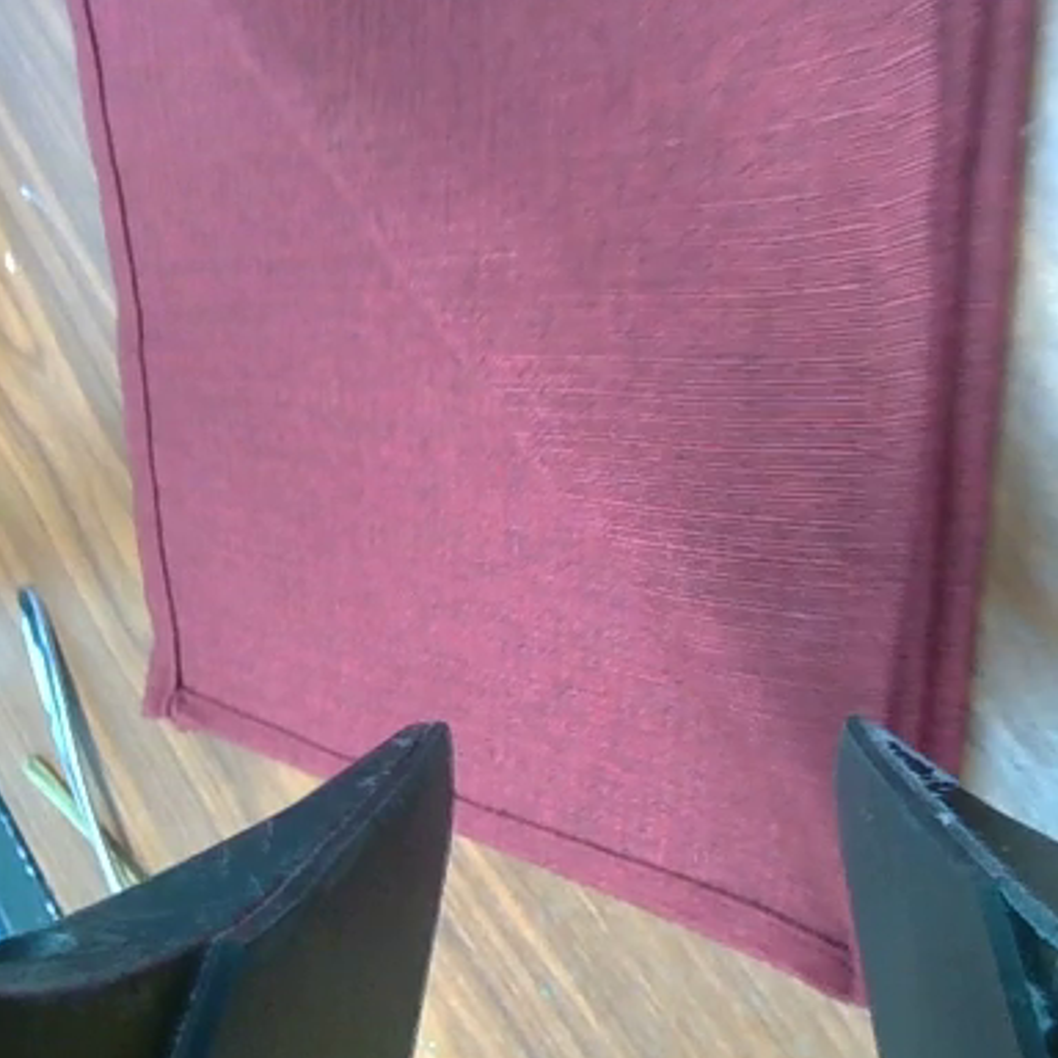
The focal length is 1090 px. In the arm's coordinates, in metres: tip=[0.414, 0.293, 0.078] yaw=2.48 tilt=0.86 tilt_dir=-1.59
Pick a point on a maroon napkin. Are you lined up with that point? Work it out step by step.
Maroon napkin: at (563, 274)
Going straight down, the gripper lands at: (829, 653)
Error right in the image ≈ -0.060 m
Error up in the image ≈ 0.070 m
Image right, in the arm's axes = (cos(yaw), sin(yaw)) = (cos(2.48), sin(2.48)) = (-0.789, 0.614)
Image up, in the arm's axes = (-sin(yaw), cos(yaw)) = (-0.614, -0.789)
Move = error right · image right + error up · image up = -0.060 · (-0.789, 0.614) + 0.070 · (-0.614, -0.789) = (0.004, -0.092) m
Target = tip + move = (0.414, 0.293) + (0.004, -0.092) = (0.418, 0.201) m
Distance to move = √(0.004² + (-0.092)²) = 0.092 m
Lined up (within 0.02 m)? 0.092 ≥ 0.02, so no
